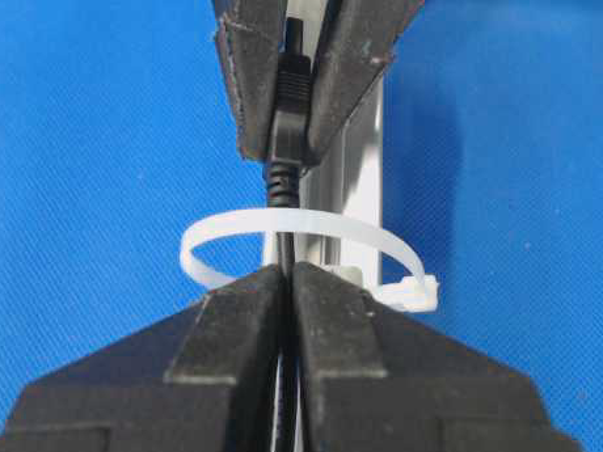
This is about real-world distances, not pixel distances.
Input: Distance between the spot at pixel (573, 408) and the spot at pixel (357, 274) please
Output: 7.3 centimetres
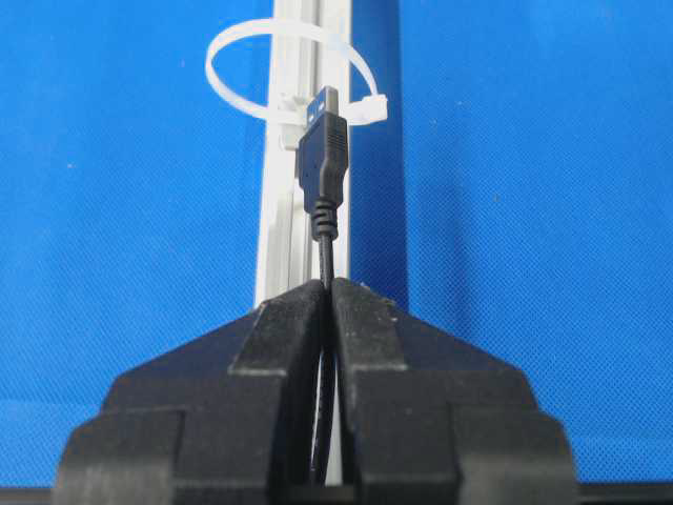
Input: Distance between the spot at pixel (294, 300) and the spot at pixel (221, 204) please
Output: 12.7 centimetres
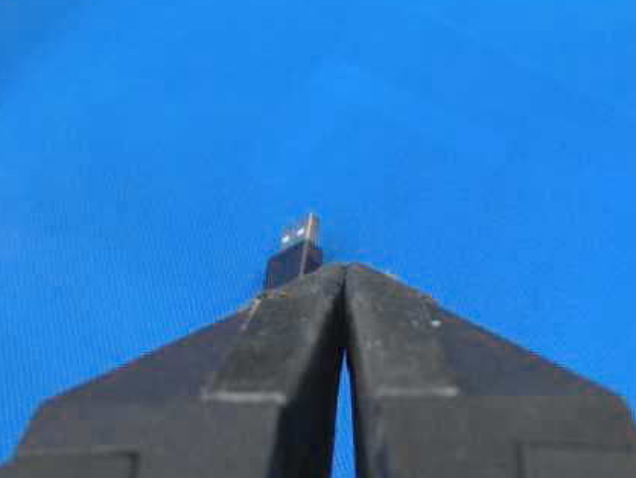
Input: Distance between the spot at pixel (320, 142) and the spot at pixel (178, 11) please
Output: 9.1 centimetres
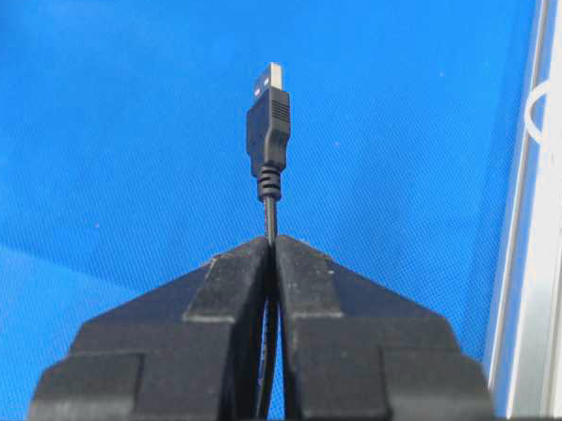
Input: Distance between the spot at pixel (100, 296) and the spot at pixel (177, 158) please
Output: 6.5 centimetres
